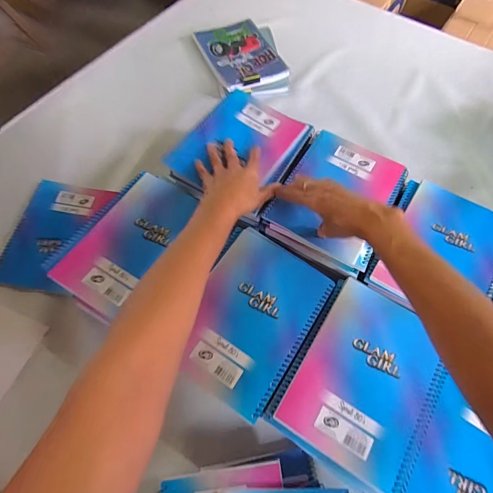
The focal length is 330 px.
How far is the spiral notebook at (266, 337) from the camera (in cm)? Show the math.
Opposite edges: (292, 253), (213, 392)
True span ~ 20.2 cm
Apparent span = sqrt((292 - 213)**2 + (392 - 253)**2) = 160 px
Depth = focal length * true span / apparent span = 330 * 20.2 / 160 = 41.7 cm
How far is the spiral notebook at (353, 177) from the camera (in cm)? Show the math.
Opposite edges: (361, 147), (310, 249)
True span ~ 17.4 cm
Apparent span = sqrt((361 - 310)**2 + (249 - 147)**2) = 114 px
Depth = focal length * true span / apparent span = 330 * 17.4 / 114 = 50.4 cm
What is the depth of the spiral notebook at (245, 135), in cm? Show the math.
Opposite edges: (257, 100), (195, 190)
True span ~ 17.4 cm
Apparent span = sqrt((257 - 195)**2 + (190 - 100)**2) = 109 px
Depth = focal length * true span / apparent span = 330 * 17.4 / 109 = 52.7 cm
